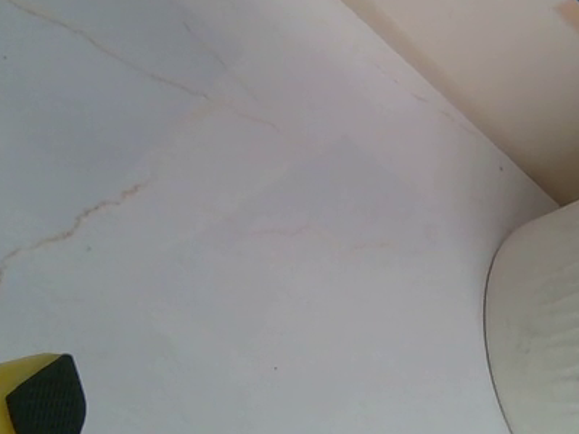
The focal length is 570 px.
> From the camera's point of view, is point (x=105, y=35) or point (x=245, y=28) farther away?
point (x=245, y=28)
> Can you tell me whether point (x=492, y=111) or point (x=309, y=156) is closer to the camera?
point (x=309, y=156)
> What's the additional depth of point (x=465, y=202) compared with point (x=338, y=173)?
approximately 61 millimetres
